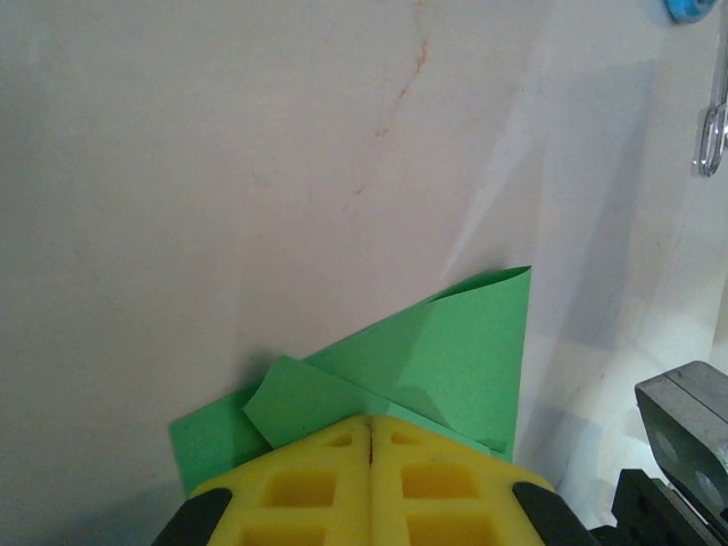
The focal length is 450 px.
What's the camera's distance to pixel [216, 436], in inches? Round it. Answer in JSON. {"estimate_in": 3}
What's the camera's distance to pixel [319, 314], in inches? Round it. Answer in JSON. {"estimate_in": 3}
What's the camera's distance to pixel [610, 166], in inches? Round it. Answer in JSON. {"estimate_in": 7}
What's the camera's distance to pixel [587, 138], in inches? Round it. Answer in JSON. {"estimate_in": 6}
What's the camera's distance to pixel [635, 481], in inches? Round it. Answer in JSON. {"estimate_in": 7}
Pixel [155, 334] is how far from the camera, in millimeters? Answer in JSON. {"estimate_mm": 61}
